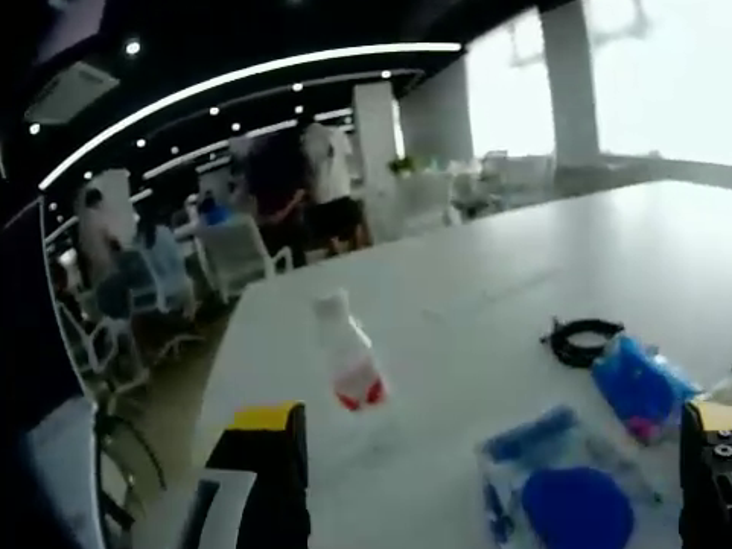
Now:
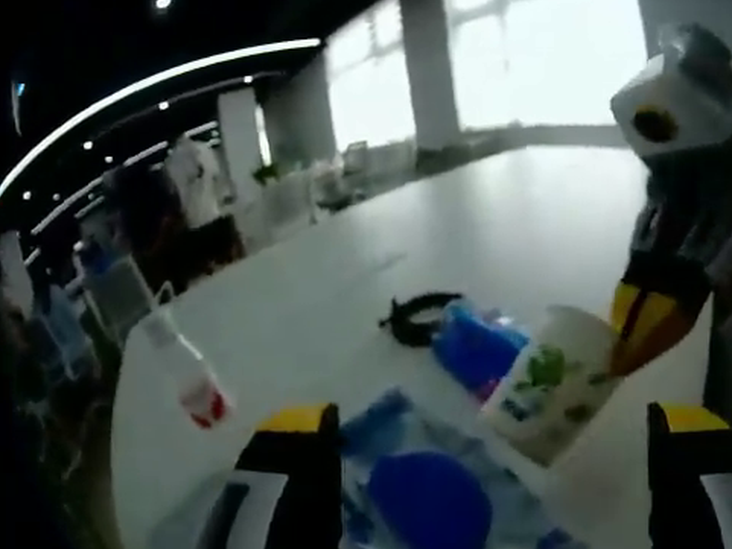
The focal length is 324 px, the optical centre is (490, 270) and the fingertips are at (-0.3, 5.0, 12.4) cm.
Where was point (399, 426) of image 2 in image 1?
[564, 441]
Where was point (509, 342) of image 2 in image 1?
[670, 380]
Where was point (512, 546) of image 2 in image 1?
out of view
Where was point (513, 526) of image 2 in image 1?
[647, 544]
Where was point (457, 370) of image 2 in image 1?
[614, 396]
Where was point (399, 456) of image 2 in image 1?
[559, 469]
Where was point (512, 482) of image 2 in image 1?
[656, 505]
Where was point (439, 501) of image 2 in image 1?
[589, 514]
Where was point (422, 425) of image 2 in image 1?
[585, 442]
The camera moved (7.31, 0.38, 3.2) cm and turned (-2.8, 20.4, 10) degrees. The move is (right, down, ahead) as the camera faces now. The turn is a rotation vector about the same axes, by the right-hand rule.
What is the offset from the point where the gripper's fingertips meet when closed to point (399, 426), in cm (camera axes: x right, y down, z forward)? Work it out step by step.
In image 1: (564, 441)
Lens distortion: too large to triangulate
Depth ≈ 24.9 cm
Right of the camera ≈ -7.9 cm
Down from the camera ≈ 13.6 cm
From the fingertips = (right, down, depth) - fingertips = (-7.9, 13.6, 24.9) - (-0.3, 5.0, 12.4) = (-7.6, 8.6, 12.5) cm
Would the fingertips close on that exact spot? no
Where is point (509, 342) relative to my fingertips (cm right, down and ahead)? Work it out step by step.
In image 1: (670, 380)
Lens distortion: too large to triangulate
Depth ≈ 31.0 cm
Right of the camera ≈ 1.8 cm
Down from the camera ≈ 7.1 cm
From the fingertips = (right, down, depth) - fingertips = (1.8, 7.1, 31.0) - (-0.3, 5.0, 12.4) = (2.1, 2.1, 18.6) cm
Would the fingertips close on that exact spot? no
